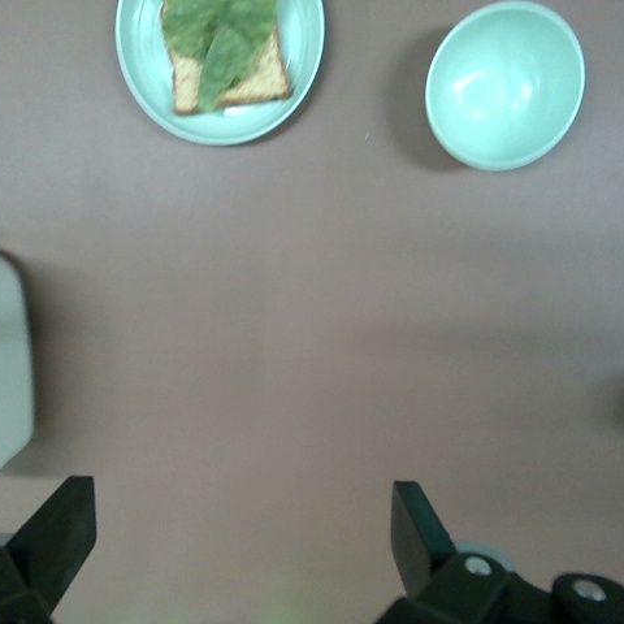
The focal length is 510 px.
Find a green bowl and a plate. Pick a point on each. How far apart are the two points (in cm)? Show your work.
Green bowl: pixel (503, 90), depth ~ 47.7 cm
Plate: pixel (139, 44), depth ~ 49.1 cm
Difference in the image plane ~ 35.5 cm
Depth difference = 49.1 - 47.7 = 1.4 cm
Straight-line distance = sqrt(difference in the image plane**2 + depth difference**2) = sqrt(35.5**2 + 1.4**2) = 35.5 cm
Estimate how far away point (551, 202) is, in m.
0.510
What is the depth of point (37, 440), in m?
0.625
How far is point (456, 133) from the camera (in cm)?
48.0
